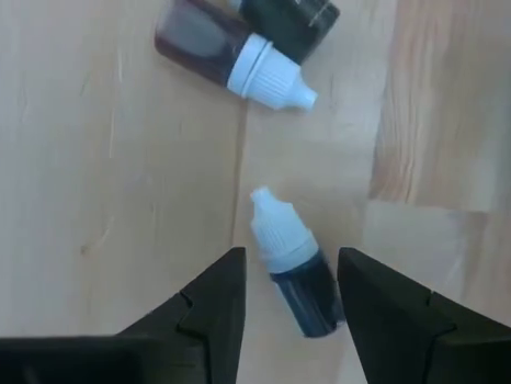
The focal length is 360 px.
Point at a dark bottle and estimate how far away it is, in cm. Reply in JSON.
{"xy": [295, 22], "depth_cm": 9.8}
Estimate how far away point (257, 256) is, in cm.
12.3
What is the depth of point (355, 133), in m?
0.119
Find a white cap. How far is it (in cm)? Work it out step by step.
Pixel: (265, 80)
Opposite edges: (264, 104), (287, 58)
Span in the image = √((287 - 264)² + (104 - 58)²) = 51 px
Physical span ≈ 1.5 cm
Distance = focal length × physical span / span in the image = 360 × 1.5 / 51 = 10.6 cm
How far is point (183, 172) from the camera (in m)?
0.119
